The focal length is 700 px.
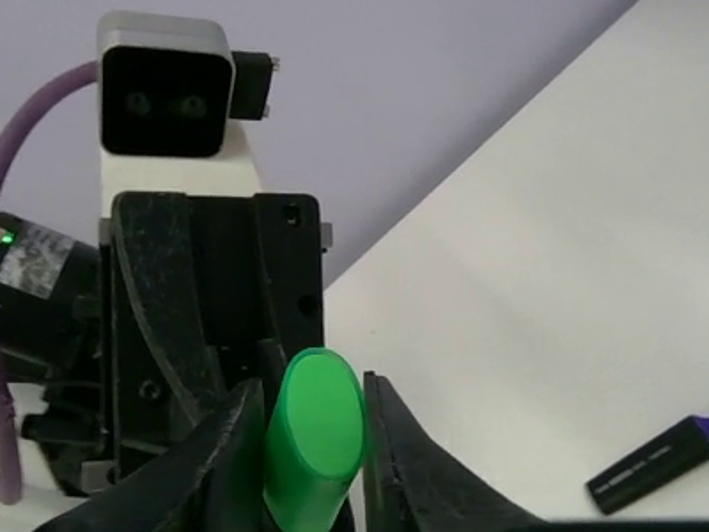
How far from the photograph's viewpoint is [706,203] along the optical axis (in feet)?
1.62

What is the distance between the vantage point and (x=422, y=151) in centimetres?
72.9

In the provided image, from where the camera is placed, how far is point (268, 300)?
206 mm

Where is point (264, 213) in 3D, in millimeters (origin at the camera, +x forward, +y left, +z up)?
(221, 28, 16)

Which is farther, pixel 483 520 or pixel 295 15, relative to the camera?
pixel 295 15

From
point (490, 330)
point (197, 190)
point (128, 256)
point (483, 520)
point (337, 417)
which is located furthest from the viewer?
point (490, 330)

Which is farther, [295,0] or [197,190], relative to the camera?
[295,0]

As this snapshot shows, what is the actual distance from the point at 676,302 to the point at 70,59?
0.50 m

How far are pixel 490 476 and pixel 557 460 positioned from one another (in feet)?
0.15

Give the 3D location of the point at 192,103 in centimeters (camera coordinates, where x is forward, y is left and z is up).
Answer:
(23.6, 5.4, 5.4)

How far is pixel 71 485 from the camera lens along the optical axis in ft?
1.13

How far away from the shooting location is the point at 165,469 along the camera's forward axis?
9.2cm

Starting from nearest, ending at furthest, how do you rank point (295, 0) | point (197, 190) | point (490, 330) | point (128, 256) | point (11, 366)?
point (128, 256), point (197, 190), point (11, 366), point (490, 330), point (295, 0)

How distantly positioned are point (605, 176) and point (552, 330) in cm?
14.8

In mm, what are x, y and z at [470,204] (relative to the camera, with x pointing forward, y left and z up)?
(657, -107, 56)

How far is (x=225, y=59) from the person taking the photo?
0.23 m

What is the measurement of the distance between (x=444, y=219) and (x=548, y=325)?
190 mm

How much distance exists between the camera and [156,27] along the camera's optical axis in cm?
22.3

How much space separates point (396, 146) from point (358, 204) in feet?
0.23

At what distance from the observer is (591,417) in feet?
1.45

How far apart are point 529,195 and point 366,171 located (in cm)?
17.7

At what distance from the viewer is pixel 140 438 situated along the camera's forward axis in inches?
7.85

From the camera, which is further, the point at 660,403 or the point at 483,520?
the point at 660,403
